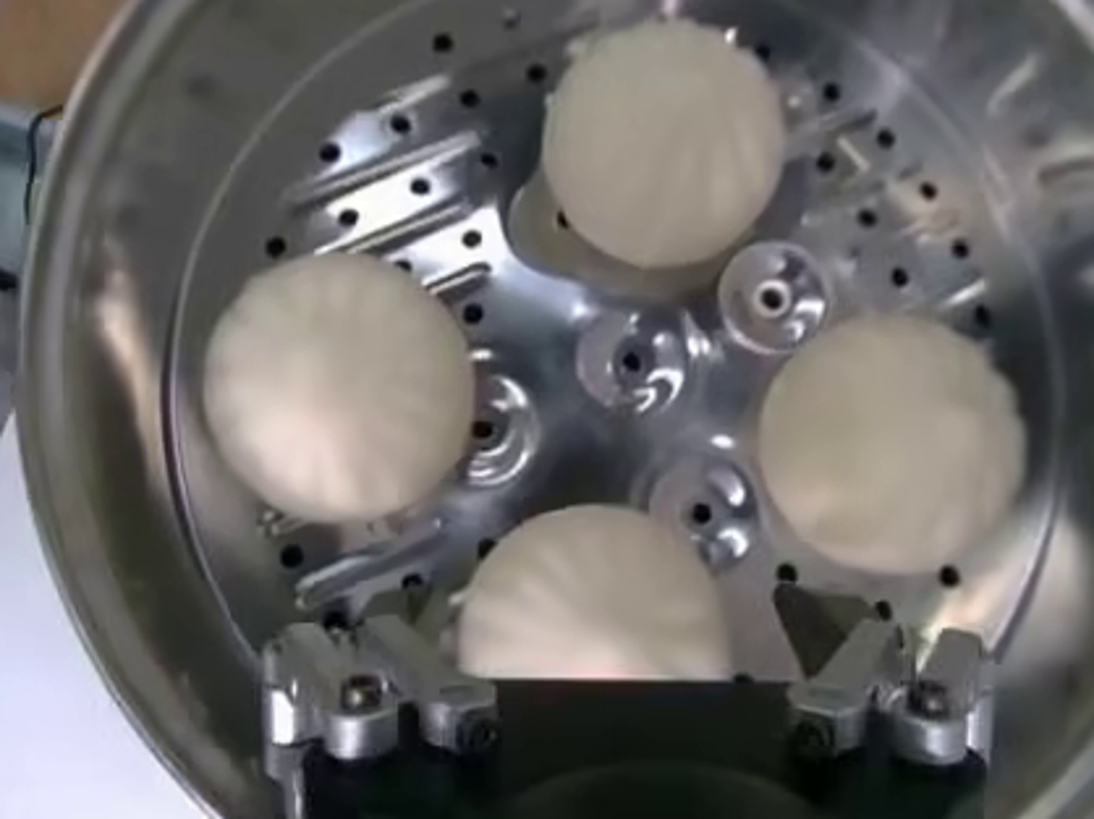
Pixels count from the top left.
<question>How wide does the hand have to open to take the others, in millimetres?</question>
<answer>73 millimeters</answer>
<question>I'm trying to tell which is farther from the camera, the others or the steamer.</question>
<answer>The others</answer>
